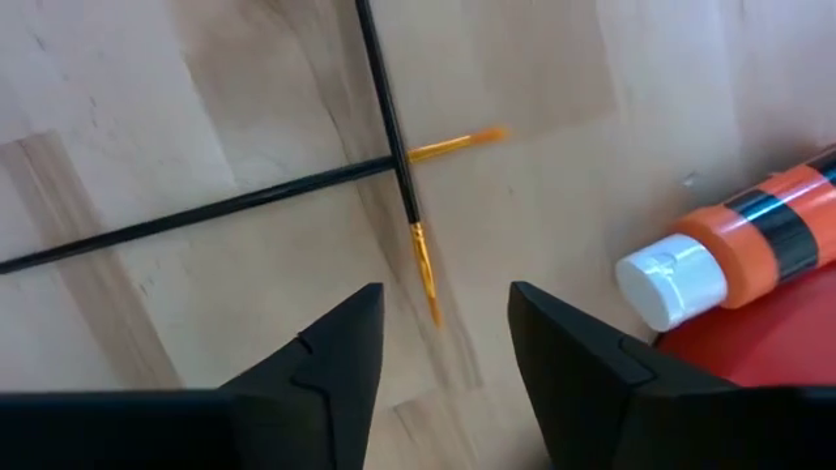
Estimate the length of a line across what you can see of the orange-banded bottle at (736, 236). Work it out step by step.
True size ~ 3.1 cm
Opposite edges: (721, 204), (763, 293)
Size in the image = sqrt((763 - 721)**2 + (293 - 204)**2) = 98 px
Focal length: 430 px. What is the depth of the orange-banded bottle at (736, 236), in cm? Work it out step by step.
Depth = focal length * true size / size in the image = 430 * 3.1 / 98 = 13.6 cm
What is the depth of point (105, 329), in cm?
14.0
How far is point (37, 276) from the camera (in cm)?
13.5
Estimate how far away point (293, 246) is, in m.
0.14
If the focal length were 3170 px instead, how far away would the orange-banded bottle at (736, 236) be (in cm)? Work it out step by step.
Depth = focal length * true size / size in the image = 3170 * 3.1 / 98 = 100.3 cm
